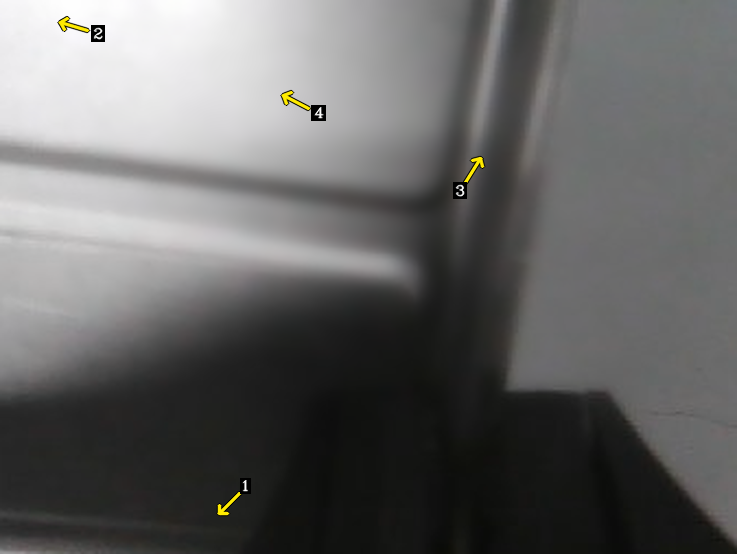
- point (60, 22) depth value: 12.1 centimeters
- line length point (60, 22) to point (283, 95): 2.8 centimeters
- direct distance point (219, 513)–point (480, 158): 5.4 centimeters
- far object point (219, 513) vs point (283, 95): point (219, 513)
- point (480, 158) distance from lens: 11.9 centimeters
